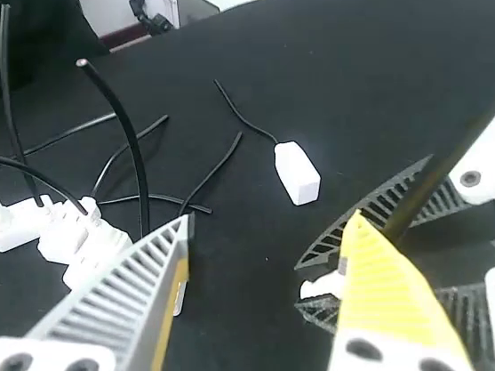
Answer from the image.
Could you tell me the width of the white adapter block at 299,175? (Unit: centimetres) approximately 2.8 cm
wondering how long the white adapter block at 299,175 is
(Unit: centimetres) approximately 5.2 cm
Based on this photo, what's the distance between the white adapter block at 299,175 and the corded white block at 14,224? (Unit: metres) approximately 0.220 m
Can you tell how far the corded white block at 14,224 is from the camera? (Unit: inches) approximately 12.2 in
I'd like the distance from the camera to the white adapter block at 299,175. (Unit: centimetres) approximately 30.7 cm
